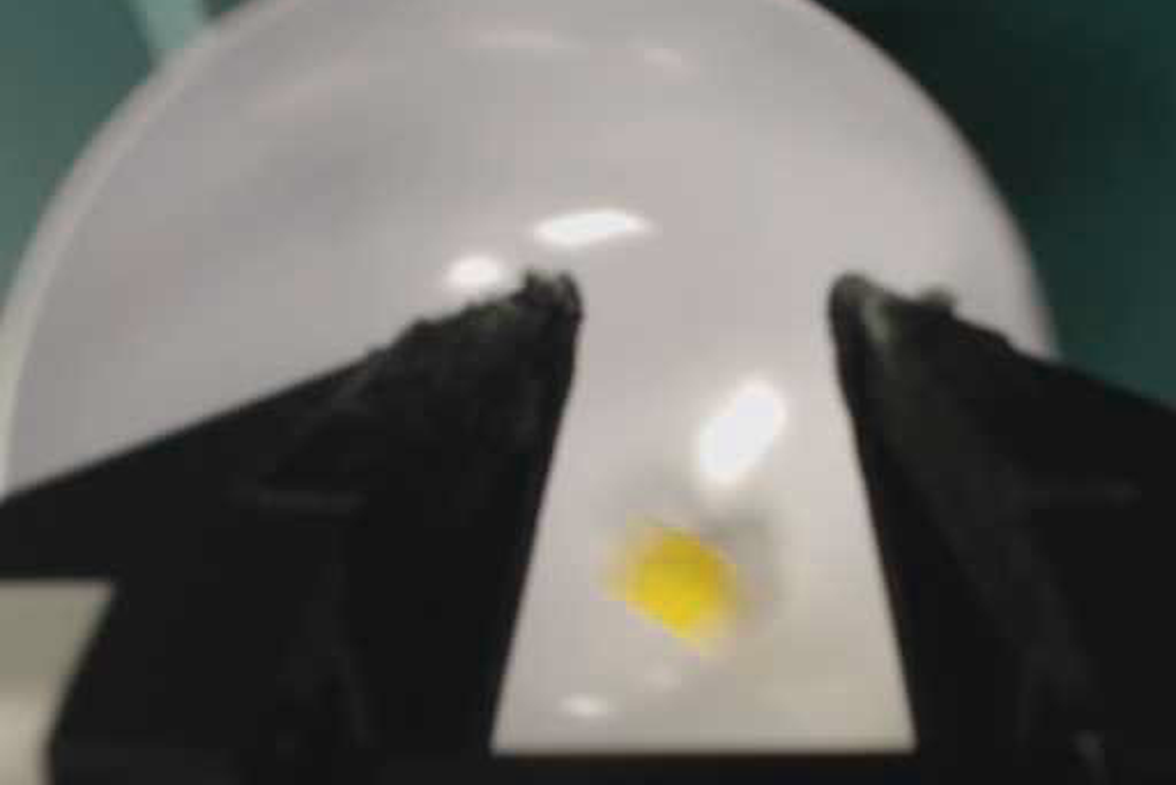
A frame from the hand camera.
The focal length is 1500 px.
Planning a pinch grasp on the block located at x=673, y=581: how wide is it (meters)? 0.024
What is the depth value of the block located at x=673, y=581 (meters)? 0.269
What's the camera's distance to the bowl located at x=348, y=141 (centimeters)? 25.1
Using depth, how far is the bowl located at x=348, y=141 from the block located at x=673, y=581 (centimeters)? 9.6
